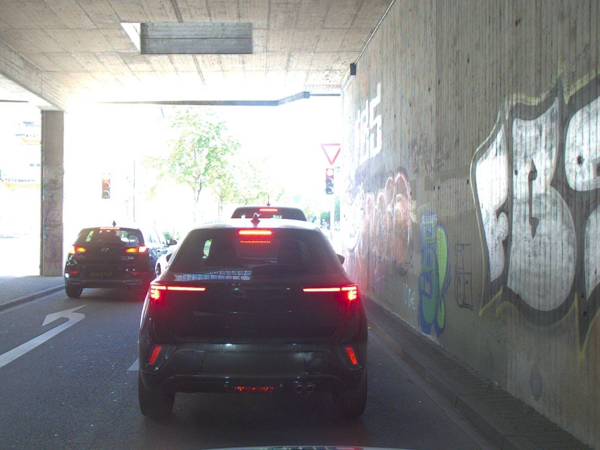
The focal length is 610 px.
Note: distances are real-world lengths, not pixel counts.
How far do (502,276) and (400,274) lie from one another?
3.92 m

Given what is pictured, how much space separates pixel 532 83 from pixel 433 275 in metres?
3.22

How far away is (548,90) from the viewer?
15.6 ft

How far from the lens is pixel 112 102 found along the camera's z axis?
17.2 metres

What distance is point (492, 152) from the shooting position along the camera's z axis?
5.86 meters

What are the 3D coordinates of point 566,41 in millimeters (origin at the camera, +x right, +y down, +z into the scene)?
(1934, -1268, 4445)

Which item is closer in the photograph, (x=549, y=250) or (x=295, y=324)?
(x=295, y=324)

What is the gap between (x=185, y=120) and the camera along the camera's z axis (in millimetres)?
54086

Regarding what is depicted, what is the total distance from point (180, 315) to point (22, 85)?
10095 mm

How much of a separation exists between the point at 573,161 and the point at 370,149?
7.79m

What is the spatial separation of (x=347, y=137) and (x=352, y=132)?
0.69 meters

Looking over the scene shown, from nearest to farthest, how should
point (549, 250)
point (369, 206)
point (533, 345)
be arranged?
1. point (549, 250)
2. point (533, 345)
3. point (369, 206)

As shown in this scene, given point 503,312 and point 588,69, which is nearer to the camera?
point 588,69

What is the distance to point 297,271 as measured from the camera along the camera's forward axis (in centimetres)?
443

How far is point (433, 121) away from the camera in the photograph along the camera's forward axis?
7.74 m

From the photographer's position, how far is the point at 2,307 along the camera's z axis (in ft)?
32.9

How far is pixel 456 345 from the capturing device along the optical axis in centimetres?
686

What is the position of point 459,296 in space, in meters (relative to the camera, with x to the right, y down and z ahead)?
(1.77, 0.76, 6.75)

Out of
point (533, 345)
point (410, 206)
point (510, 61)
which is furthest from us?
point (410, 206)

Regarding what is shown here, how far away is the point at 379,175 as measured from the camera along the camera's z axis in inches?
440

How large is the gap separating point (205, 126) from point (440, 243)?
48.8 metres

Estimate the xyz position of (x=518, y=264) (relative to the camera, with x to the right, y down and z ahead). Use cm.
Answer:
(186, 32, 522)

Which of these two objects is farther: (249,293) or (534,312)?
(534,312)
